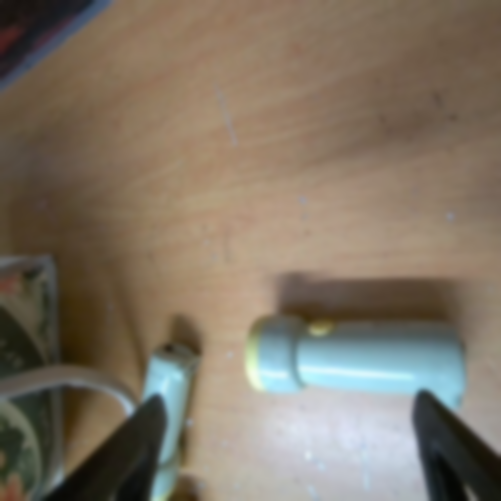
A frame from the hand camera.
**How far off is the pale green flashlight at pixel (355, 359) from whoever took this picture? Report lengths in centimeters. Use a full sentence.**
In this image, the depth of the pale green flashlight at pixel (355, 359) is roughly 15 cm.

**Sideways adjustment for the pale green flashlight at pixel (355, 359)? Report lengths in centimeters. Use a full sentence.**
Measured sideways from the fingers, the position of the pale green flashlight at pixel (355, 359) is 4 cm to the right.

